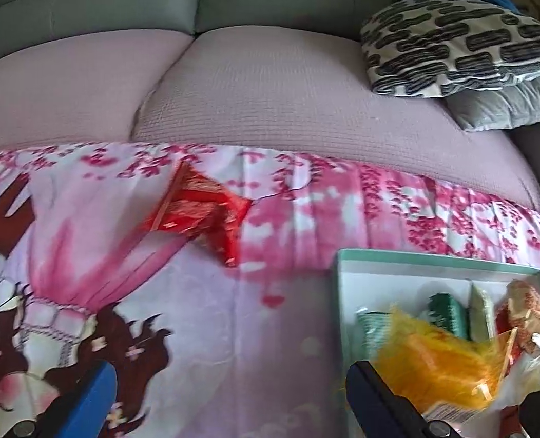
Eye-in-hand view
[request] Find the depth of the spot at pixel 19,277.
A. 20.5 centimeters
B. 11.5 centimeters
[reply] A.
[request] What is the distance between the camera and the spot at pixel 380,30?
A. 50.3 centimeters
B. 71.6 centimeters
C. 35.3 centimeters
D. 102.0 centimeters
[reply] A.
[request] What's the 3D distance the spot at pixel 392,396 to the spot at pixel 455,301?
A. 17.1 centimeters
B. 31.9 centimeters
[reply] A.
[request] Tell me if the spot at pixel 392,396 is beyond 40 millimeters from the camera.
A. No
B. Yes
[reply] B.
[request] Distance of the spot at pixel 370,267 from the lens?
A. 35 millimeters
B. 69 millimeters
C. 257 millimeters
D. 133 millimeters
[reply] C.
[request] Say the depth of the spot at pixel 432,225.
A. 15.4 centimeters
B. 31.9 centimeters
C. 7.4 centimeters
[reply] B.
